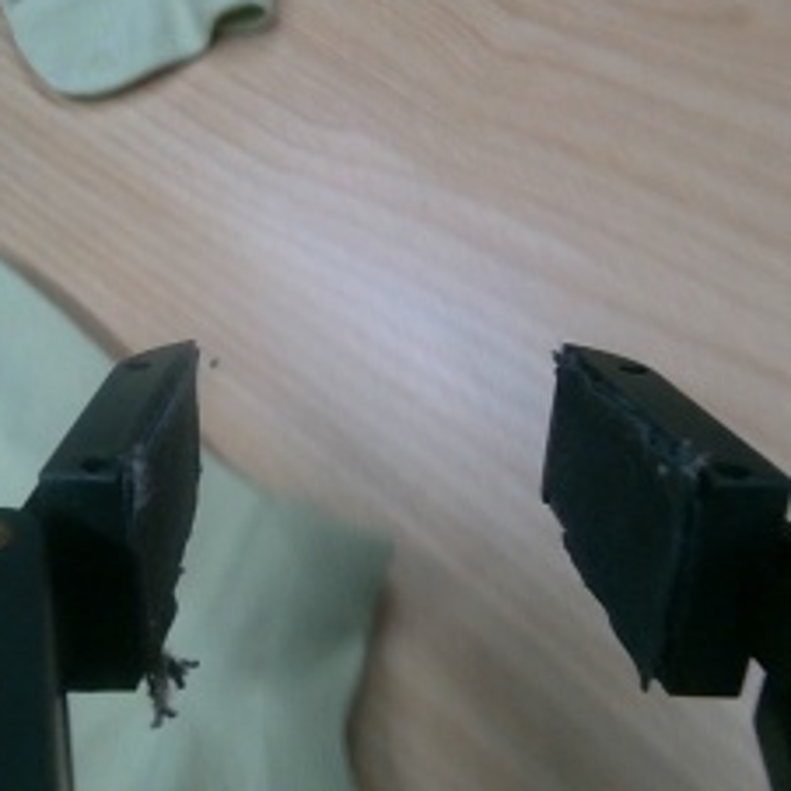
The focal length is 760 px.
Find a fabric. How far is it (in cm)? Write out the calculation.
Pixel: (117, 12)
Edge pixels: (8, 24), (267, 24)
Apparent size = 267 - 8 = 259 px
Real size ≈ 8.4 cm
Depth = focal length × real size / apparent size = 760 × 8.4 / 259 = 24.6 cm
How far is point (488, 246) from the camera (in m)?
0.189
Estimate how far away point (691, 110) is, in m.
0.198
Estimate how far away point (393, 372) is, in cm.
17.6
